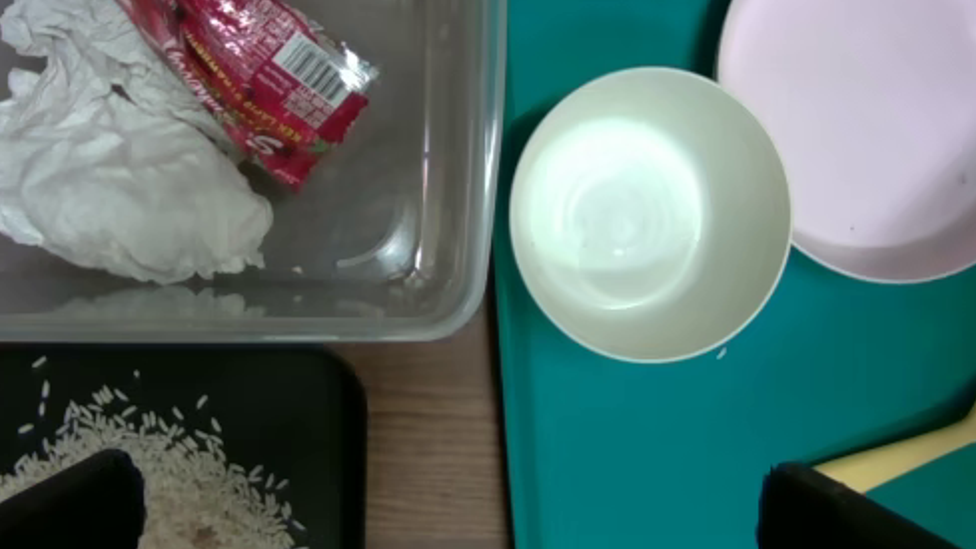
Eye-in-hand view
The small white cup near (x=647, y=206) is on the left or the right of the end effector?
right
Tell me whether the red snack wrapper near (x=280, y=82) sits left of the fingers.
yes
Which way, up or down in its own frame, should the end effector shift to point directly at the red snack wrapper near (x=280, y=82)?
up
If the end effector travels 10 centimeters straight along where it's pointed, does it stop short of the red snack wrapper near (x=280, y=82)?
yes
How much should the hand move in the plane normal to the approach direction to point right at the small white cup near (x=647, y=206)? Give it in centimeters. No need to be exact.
right 9 centimeters; down 4 centimeters
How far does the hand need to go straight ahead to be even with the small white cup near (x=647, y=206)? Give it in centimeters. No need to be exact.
21 centimeters
